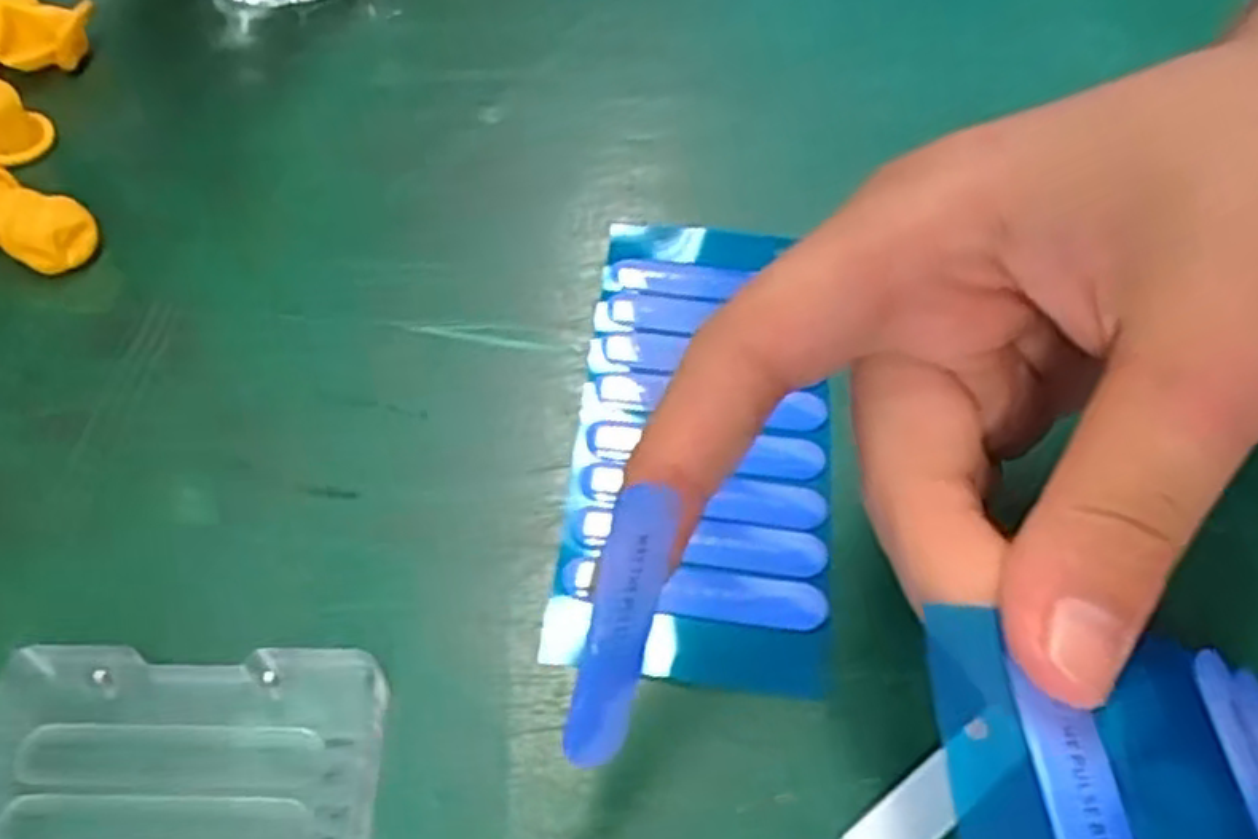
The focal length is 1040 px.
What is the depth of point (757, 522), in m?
0.228
